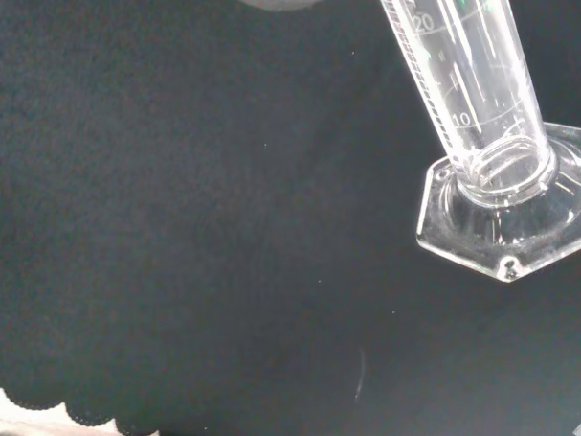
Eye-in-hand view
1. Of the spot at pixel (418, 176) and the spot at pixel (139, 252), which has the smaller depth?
the spot at pixel (139, 252)
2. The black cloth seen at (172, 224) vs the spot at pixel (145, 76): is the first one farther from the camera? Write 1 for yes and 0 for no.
1
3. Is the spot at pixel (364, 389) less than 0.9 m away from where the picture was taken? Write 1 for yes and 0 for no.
1
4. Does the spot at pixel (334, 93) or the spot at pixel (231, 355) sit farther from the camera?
the spot at pixel (231, 355)
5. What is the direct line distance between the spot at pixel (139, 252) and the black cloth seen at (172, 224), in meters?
roughly 0.024 m
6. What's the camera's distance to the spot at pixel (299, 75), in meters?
roughly 0.304 m
